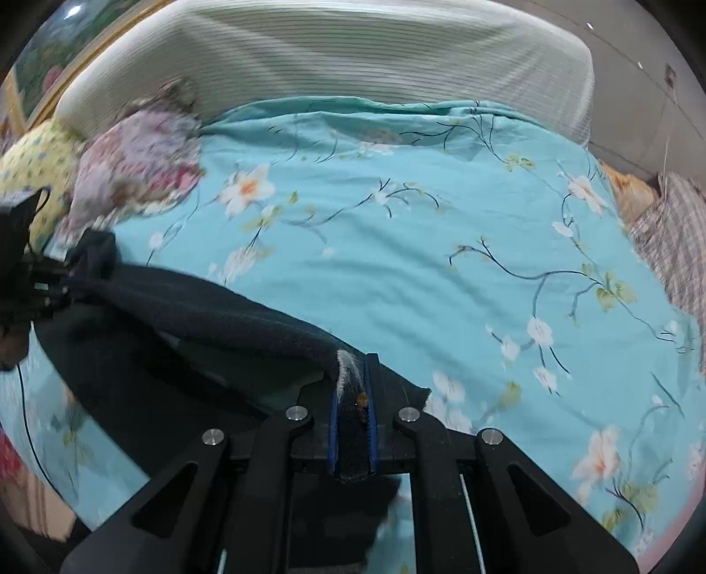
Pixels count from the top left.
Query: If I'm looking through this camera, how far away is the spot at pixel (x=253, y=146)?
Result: 422 mm
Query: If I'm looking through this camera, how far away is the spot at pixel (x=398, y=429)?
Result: 73 mm
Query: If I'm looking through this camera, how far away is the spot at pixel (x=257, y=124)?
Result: 400 mm
